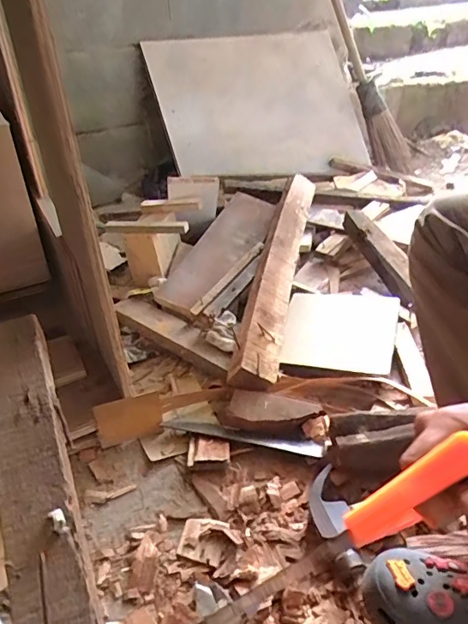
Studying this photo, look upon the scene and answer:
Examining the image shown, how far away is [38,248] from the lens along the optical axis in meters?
0.985

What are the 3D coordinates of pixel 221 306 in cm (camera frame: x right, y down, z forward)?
(-2.2, -1.0, 85.4)

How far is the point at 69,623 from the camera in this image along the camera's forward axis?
35.5cm

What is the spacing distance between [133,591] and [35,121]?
1.943 ft

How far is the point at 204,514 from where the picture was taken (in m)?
0.607

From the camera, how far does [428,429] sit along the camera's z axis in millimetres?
346

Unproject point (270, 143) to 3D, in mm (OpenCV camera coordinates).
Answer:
(108, -500, 1436)

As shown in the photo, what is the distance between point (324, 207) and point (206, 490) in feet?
2.632

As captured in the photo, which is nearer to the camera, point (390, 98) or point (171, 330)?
point (171, 330)

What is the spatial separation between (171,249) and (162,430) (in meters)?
0.397

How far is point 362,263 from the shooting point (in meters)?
1.065

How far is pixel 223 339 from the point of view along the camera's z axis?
821 mm

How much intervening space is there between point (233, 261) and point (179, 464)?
462 mm

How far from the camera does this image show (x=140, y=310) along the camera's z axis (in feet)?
2.984

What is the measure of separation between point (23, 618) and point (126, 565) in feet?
0.723

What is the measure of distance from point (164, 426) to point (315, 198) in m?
0.733

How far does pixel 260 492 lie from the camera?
62.8 centimetres

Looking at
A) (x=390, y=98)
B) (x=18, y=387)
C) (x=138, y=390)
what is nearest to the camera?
(x=18, y=387)

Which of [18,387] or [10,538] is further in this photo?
[18,387]

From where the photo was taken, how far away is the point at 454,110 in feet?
6.223

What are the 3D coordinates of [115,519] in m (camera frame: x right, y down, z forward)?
(-0.150, 0.262, 0.613)

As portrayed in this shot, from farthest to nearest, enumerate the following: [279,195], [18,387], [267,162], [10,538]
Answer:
[267,162], [279,195], [18,387], [10,538]

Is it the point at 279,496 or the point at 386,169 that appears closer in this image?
the point at 279,496
